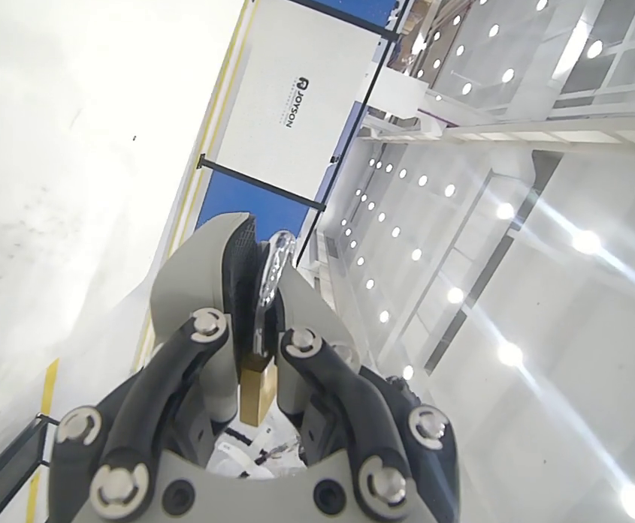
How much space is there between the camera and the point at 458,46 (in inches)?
456.85

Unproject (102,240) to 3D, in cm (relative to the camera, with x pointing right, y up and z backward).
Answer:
(-25.1, 2.4, -38.7)

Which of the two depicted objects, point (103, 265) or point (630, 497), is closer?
point (103, 265)

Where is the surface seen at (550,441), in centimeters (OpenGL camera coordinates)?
(459.1, -356.4, -760.7)

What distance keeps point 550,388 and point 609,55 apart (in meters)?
7.180

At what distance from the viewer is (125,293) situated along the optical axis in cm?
56.9

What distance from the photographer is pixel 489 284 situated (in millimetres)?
9488

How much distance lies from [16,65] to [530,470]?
31.859 feet

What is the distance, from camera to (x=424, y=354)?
10042 mm

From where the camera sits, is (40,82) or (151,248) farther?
(151,248)

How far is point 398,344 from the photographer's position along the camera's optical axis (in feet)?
34.696

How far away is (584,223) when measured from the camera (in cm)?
824.6

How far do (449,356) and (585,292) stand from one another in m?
3.247

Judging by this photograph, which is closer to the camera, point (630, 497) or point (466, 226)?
point (630, 497)

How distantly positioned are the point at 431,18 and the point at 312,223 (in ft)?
38.853

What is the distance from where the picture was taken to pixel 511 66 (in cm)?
985.3

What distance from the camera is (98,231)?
366 millimetres
